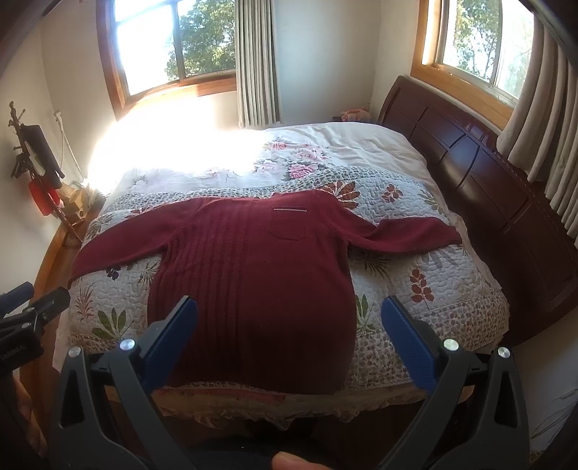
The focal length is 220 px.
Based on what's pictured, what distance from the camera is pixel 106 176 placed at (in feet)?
6.169

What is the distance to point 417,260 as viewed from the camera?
535mm

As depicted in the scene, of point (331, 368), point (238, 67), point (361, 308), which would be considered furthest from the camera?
point (238, 67)

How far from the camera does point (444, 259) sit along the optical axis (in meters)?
0.511

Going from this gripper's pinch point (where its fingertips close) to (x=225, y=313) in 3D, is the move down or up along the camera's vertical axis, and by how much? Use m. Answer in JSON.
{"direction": "down", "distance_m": 0.113}

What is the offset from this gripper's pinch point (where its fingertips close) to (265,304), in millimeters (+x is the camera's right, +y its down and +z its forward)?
(-50, 94, 290)

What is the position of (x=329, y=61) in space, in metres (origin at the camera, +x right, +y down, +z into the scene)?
(0.352, -1.592, 1.532)

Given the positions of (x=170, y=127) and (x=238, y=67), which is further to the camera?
(x=170, y=127)

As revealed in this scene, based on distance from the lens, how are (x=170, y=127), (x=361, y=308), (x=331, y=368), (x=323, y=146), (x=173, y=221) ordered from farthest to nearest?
1. (x=170, y=127)
2. (x=323, y=146)
3. (x=173, y=221)
4. (x=361, y=308)
5. (x=331, y=368)

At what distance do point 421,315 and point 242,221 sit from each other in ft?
1.652

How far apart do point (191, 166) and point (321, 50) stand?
152.5 centimetres

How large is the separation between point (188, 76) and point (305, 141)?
1501mm

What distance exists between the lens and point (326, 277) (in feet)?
1.541

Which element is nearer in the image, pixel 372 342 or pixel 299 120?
pixel 372 342

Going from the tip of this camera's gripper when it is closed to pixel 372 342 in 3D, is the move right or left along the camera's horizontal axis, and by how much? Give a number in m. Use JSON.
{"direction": "right", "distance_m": 0.188}

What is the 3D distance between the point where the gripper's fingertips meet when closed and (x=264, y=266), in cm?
34.2

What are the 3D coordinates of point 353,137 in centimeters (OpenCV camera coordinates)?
(37.4, -58.9, 119.2)

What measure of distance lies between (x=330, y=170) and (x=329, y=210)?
0.762 ft

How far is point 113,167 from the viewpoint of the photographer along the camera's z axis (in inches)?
73.17

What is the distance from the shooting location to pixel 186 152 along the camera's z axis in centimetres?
132.7

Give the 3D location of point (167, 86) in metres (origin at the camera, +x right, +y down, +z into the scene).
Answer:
(-1.227, -1.496, 1.575)

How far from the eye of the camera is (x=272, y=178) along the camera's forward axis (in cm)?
104.8

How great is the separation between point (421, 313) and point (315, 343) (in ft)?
0.915

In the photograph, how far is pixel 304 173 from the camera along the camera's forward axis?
103.5 cm

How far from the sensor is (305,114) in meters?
1.935

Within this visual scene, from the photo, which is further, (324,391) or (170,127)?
(170,127)

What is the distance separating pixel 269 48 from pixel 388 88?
3.500ft
